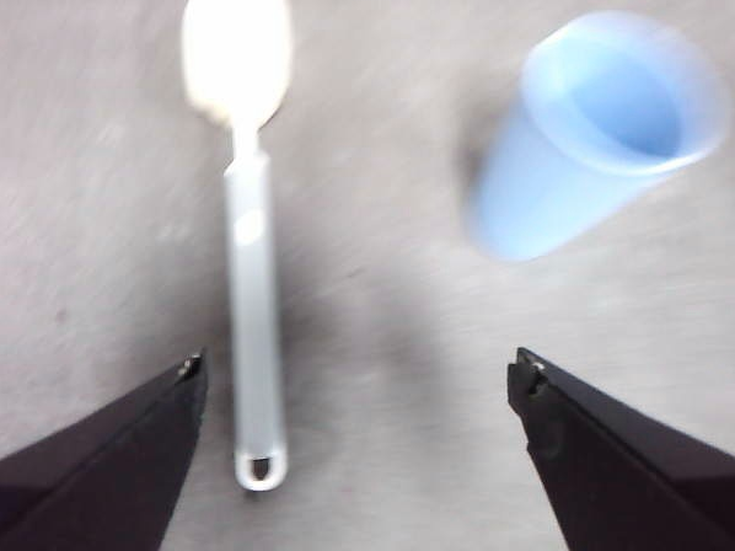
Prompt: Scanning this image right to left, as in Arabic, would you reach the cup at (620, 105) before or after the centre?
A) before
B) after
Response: A)

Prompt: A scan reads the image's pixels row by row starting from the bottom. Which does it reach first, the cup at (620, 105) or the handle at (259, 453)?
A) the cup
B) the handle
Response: B)

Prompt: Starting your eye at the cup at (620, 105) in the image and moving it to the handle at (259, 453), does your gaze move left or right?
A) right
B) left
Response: B)

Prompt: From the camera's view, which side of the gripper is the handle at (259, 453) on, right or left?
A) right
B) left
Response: B)

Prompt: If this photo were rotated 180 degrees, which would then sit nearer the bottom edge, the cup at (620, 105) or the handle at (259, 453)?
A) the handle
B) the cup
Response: B)

